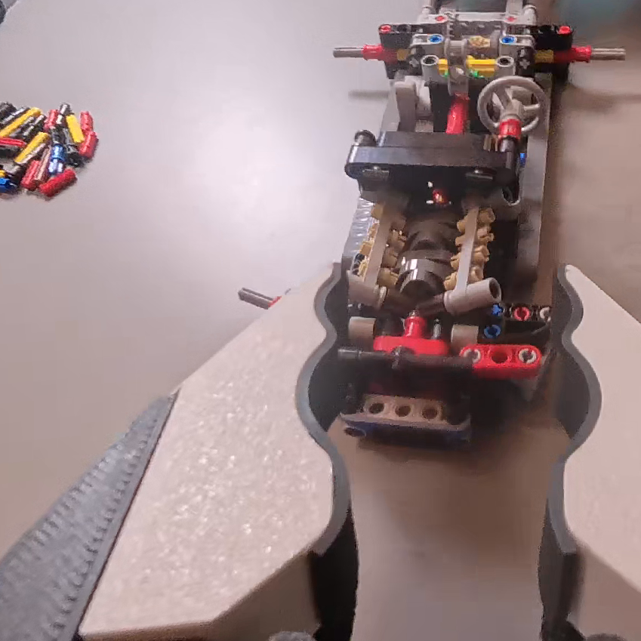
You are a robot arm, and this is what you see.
(1) Measure the surface at [515, 159] to the surface at [34, 370], straight line. Give it in centimetres.
Solution: Roughly 18.5 centimeters in a straight line.
(2) Order the surface at [349, 39] and the surface at [124, 234] by distance to the camera: which is closest?
Solution: The surface at [124, 234] sits closer.
(3) distance from camera to the surface at [34, 370]? Give it in centimetres.
Solution: I'd estimate 24.7 centimeters.
